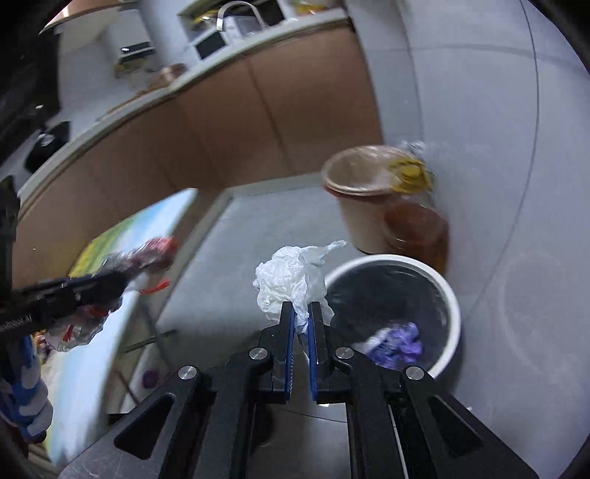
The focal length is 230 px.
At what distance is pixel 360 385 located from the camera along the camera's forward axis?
59mm

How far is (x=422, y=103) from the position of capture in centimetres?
49.8

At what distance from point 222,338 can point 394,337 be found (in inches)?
21.05

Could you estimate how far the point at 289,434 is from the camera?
422 mm

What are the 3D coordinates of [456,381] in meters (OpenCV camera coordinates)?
(0.292, 0.242, 0.296)

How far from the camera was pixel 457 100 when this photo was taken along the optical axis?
24.6 centimetres

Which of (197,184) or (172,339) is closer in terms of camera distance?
(172,339)

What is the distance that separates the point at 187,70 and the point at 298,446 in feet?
6.554

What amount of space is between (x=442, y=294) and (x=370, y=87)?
0.787 meters

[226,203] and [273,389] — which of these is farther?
[226,203]

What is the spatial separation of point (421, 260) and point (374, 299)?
0.502 feet

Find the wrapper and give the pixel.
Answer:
(148, 254)

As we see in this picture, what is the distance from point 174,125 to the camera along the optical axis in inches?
34.46

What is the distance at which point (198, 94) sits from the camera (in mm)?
822

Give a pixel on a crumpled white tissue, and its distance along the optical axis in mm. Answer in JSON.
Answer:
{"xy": [291, 276], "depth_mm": 133}

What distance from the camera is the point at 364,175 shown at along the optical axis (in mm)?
699

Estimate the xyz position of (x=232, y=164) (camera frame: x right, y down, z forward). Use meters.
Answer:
(-0.361, -0.468, 1.124)

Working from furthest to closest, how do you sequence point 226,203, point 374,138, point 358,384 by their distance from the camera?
point 226,203
point 374,138
point 358,384

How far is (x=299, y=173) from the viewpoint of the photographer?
1079mm
